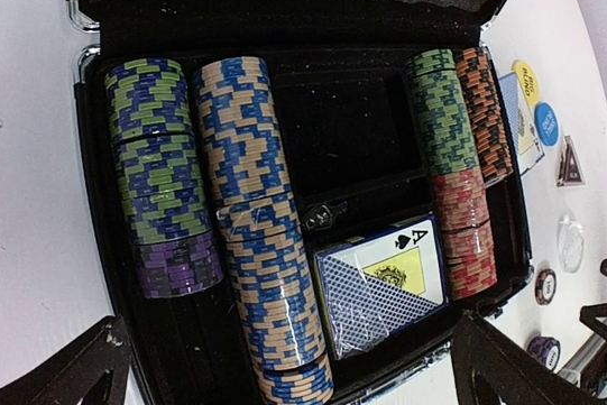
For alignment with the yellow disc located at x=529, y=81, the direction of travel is right.
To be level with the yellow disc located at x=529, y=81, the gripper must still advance 295 mm.
